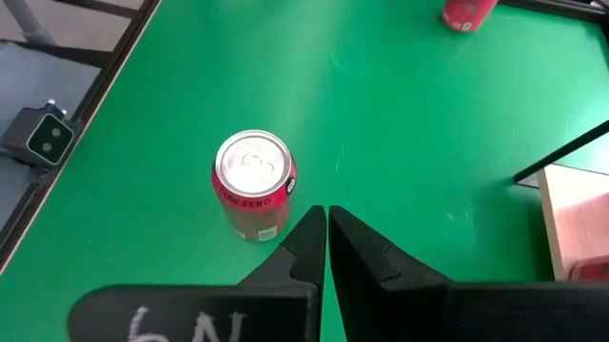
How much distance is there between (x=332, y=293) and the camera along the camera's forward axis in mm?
305

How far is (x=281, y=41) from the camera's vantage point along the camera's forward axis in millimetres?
445

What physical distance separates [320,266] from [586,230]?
0.371 meters

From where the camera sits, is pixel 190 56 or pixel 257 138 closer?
pixel 257 138

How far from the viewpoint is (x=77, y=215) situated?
315 millimetres

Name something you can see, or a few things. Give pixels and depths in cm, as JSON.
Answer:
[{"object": "red can", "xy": [253, 185], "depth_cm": 21.6}]

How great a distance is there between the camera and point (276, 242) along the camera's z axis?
1.052ft

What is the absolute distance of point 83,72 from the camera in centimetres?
39.8

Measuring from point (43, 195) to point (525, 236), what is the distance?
526mm

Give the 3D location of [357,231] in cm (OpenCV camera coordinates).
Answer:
(1.5, 1.6, 8.2)

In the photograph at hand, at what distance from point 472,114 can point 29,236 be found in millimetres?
531

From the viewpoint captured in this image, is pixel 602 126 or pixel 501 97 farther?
pixel 501 97

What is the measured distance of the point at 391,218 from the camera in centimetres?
34.3

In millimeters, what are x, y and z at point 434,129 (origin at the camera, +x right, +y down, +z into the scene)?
(171, -52, 400)

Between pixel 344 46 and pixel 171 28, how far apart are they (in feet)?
0.821

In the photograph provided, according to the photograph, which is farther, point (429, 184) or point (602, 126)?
point (429, 184)

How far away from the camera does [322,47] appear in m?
0.447

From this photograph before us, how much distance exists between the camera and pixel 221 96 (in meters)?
0.394
